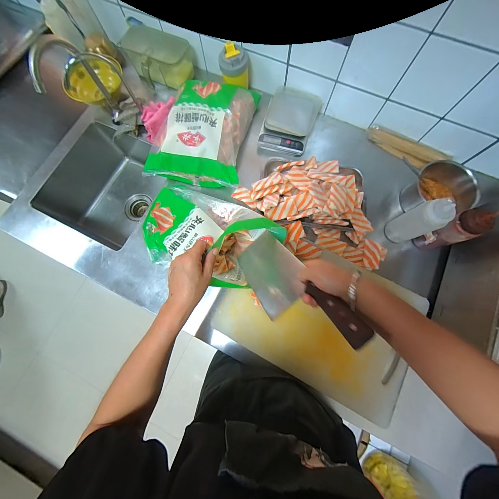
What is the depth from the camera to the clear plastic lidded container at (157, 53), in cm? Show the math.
Edges: (118, 44), (194, 70)
True span across the view ~ 26.7 cm
Span in the image = sqrt((194 - 118)**2 + (70 - 44)**2) = 80 px
Focal length ~ 210 px
Distance = focal length * true span / span in the image = 210 * 26.7 / 80 = 70.1 cm
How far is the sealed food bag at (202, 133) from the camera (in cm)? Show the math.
Edges: (215, 81), (188, 184)
True span across the view ~ 31.8 cm
Span in the image = sqrt((215 - 188)**2 + (184 - 81)**2) = 106 px
Distance = focal length * true span / span in the image = 210 * 31.8 / 106 = 63.0 cm
